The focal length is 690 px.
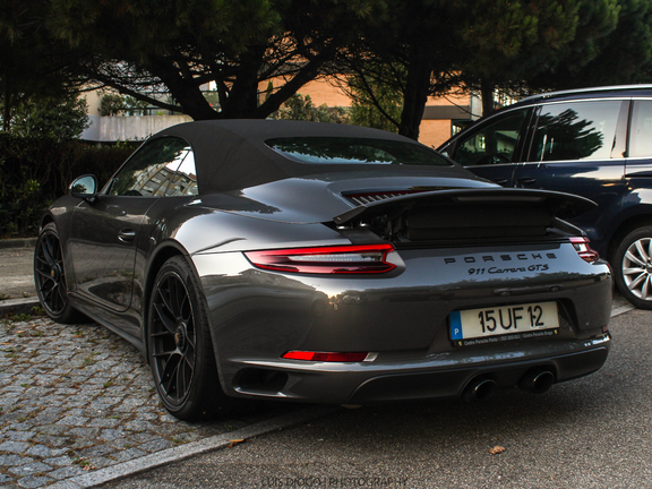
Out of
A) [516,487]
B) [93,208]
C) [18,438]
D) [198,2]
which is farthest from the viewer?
[198,2]

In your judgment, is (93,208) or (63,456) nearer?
(63,456)

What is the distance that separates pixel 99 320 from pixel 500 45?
25.3 feet

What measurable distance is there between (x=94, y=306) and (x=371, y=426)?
6.65 feet

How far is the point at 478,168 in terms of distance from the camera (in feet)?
22.8

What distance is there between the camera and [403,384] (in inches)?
103

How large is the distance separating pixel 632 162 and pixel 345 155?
3271 mm

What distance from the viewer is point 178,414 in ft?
10.3

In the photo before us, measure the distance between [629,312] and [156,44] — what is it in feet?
19.3

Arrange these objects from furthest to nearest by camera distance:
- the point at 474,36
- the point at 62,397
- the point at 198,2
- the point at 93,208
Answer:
the point at 474,36, the point at 198,2, the point at 93,208, the point at 62,397

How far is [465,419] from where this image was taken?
3237 millimetres

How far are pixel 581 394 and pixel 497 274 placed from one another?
1.24 metres

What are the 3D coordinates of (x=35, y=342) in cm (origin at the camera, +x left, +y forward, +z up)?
(194, 463, -65)

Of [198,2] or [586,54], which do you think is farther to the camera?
[586,54]

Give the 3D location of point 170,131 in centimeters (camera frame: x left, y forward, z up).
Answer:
(94, 418, 68)

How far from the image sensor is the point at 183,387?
124 inches

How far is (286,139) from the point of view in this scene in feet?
12.2

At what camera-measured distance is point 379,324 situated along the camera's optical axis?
2590 millimetres

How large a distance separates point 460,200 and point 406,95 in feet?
38.4

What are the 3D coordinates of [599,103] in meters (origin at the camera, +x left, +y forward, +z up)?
(-2.44, 6.13, 1.26)

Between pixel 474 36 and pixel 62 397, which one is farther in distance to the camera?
pixel 474 36

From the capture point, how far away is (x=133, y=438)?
301 cm

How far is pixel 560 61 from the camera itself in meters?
14.1
